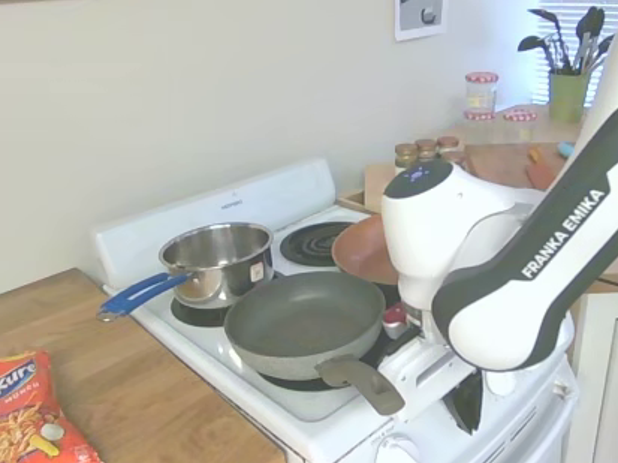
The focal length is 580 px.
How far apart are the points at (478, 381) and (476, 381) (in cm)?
0.3
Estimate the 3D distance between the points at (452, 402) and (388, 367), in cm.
12.7
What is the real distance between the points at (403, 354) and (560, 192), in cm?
27.7
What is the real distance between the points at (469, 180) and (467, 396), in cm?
28.2
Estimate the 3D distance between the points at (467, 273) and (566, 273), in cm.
7.4
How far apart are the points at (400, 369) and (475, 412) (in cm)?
16.6
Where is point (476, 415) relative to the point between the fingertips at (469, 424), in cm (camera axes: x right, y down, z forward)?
0.5, -1.7, -1.7
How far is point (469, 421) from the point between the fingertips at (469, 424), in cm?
2.5
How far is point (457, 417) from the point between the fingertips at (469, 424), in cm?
2.7
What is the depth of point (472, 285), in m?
0.442
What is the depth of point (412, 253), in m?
0.545
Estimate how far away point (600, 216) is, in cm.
37.9
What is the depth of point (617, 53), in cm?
38.6
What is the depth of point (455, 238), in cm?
53.7
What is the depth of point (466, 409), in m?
0.679
